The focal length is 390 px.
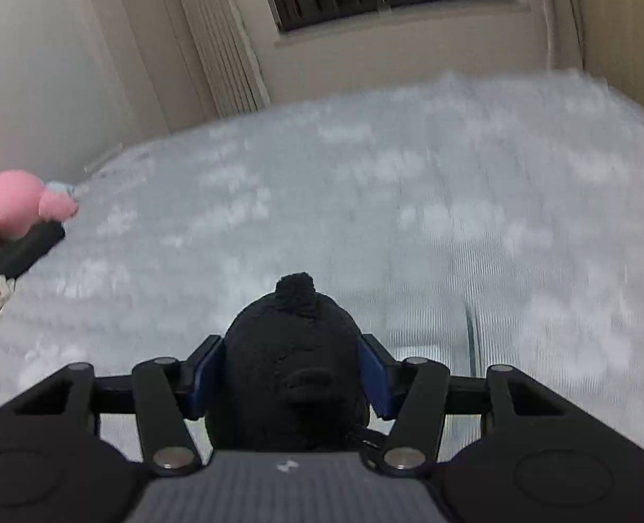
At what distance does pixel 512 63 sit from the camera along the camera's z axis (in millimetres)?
1693

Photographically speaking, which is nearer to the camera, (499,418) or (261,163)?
(499,418)

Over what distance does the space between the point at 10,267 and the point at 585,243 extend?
3.540ft

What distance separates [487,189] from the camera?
0.541 metres

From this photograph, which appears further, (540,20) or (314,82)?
(314,82)

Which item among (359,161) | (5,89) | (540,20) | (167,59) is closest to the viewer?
(359,161)

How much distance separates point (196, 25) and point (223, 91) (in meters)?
0.460

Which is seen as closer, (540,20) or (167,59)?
(540,20)

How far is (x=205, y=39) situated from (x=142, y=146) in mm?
910

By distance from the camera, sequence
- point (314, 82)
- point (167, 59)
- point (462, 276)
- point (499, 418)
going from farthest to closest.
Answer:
point (314, 82)
point (167, 59)
point (462, 276)
point (499, 418)

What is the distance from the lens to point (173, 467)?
53 millimetres

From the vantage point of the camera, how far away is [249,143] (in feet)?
3.447

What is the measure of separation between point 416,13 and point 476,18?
316mm

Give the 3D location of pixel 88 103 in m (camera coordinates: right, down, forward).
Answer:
(-1.002, -0.689, 1.387)

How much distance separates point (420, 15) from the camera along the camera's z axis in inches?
67.35

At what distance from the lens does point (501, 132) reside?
709mm

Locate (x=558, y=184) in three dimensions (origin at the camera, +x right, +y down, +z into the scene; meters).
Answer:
(0.358, -0.112, 0.505)

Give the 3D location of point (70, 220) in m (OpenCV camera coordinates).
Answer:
(-0.718, -0.117, 0.958)

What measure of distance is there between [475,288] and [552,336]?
102mm

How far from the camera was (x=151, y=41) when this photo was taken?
5.568 feet

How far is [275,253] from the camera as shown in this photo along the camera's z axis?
542 millimetres

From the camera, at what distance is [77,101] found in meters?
1.331

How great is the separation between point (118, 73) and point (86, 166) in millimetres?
513
